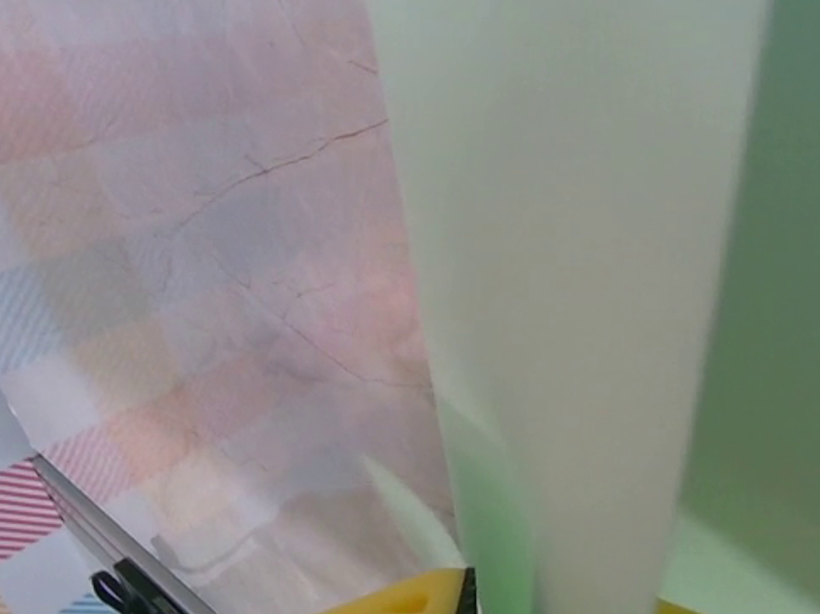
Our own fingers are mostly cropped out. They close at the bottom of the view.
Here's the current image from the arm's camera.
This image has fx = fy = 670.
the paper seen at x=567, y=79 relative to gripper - 0.8cm to the right, then 6.6cm up, then 2.6cm forward
